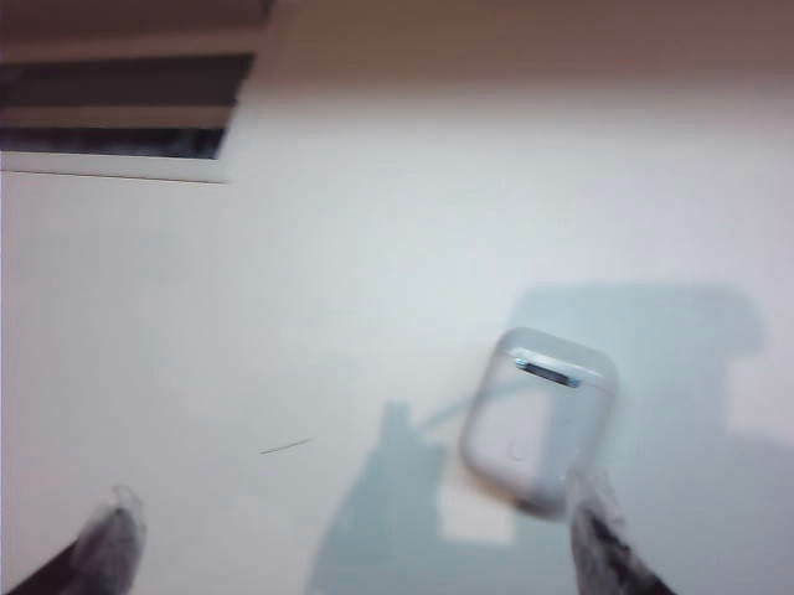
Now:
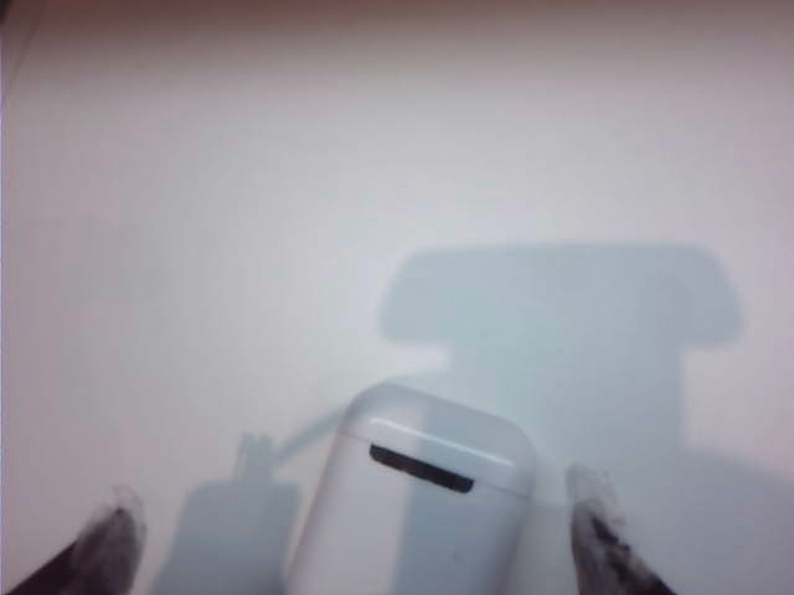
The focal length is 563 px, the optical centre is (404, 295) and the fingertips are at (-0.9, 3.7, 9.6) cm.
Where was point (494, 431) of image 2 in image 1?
[593, 358]
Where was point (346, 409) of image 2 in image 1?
[498, 342]
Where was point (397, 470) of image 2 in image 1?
[532, 374]
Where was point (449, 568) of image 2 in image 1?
[564, 428]
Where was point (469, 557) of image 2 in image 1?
[576, 423]
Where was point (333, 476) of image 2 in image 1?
[491, 376]
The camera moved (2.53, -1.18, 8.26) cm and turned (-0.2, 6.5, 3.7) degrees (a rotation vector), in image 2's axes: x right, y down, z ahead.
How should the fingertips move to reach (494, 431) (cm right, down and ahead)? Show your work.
Same point in image 1: (593, 358)
Lens distortion: small
Without the rotation = (593, 358) rotated by (0.2, -6.5, -3.7) degrees = (528, 344)
Shift in y = 344 − 431 = -87 px
Pixels from centre = 344 − 295 = 49 px
Depth = (focal length × move down − pixels from centre × move ahead) ÷ shift = (563 × (-1.18) − 49 × 8.26) ÷ (-87) = (-664.34 − 404.74) ÷ (-87) = -1069.08 ÷ (-87) = 12.3 cm
Right of the camera = (x − centre x) × depth ÷ focal length = (494 − 404) × 12.3 ÷ 563 = 2.0 cm
Down from the camera = (y − centre y) × depth ÷ focal length = (431 − 295) × 12.3 ÷ 563 = 3.0 cm
From the fingertips = (right, down, depth) − fingertips = (2.0, 3.0, 12.3) − (-0.9, 3.7, 9.6) = (2.9, -0.7, 2.7) cm
Would the fingertips close on that exact spot? no
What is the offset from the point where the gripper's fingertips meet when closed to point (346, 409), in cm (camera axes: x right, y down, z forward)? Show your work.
Same point in image 1: (498, 342)
Lens distortion: small
Without the rotation = (498, 342) rotated by (0.2, -6.5, -3.7) degrees = (436, 335)
Shift in x = 436 − 346 = 90 px
Pixels from centre = 436 − 404 = 32 px
Depth = (focal length × move right − pixels from centre × move ahead) ÷ shift = (563 × 2.53 − 32 × 8.26) ÷ 90 = (1424.39 − 264.32) ÷ 90 = 1160.07 ÷ 90 = 12.9 cm
Right of the camera = (x − centre x) × depth ÷ focal length = (346 − 404) × 12.9 ÷ 563 = -1.3 cm
Down from the camera = (y − centre y) × depth ÷ focal length = (409 − 295) × 12.9 ÷ 563 = 2.6 cm
From the fingertips = (right, down, depth) − fingertips = (-1.3, 2.6, 12.9) − (-0.9, 3.7, 9.6) = (-0.4, -1.1, 3.3) cm
Would the fingertips close on that exact spot? no
